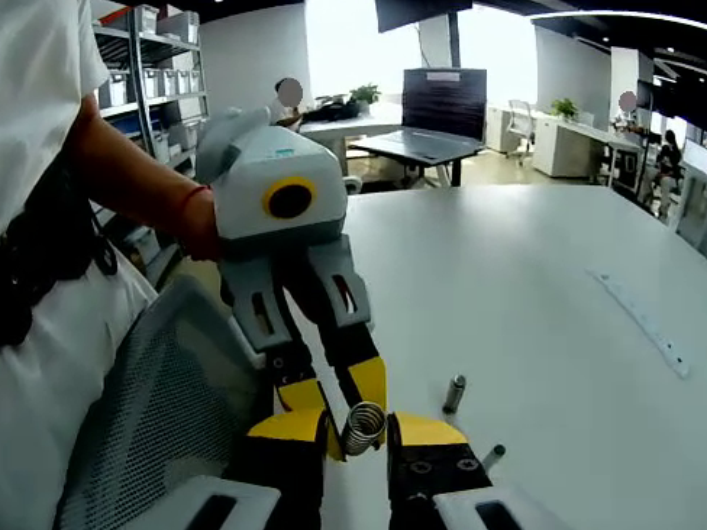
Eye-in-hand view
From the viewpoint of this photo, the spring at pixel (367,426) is 125 mm away.
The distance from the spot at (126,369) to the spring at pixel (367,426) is 217 mm.
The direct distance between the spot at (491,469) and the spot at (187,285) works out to 366 mm.
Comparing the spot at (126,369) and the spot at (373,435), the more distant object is the spot at (126,369).
